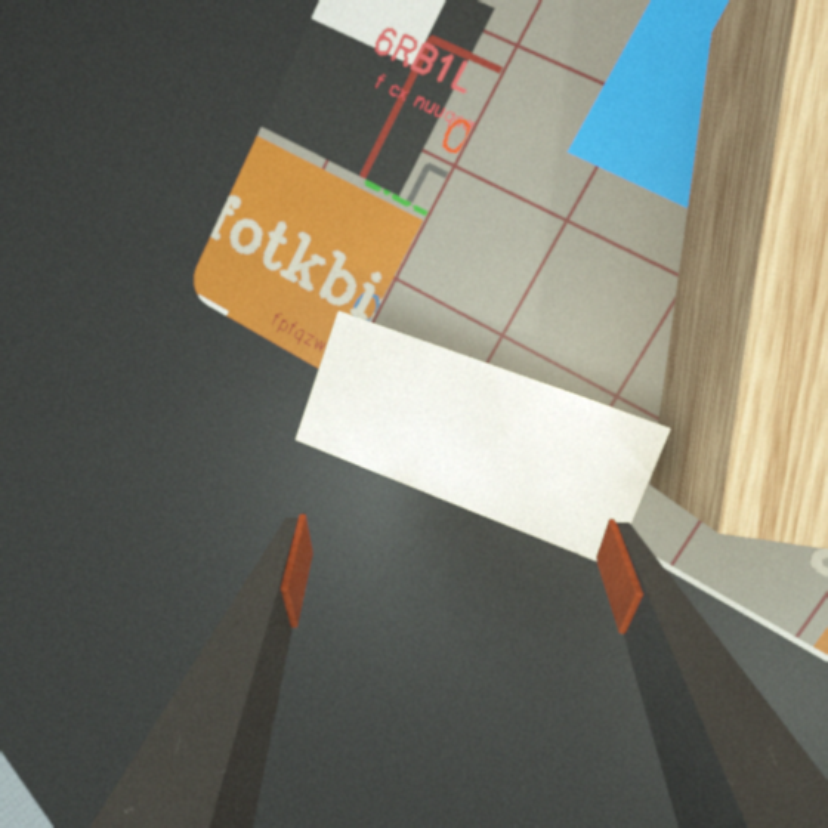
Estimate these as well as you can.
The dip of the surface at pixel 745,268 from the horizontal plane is 90°.
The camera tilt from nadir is 11°.
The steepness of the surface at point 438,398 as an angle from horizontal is 0°.
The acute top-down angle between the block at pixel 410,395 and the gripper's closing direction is 19°.
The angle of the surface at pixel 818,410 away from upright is 90°.
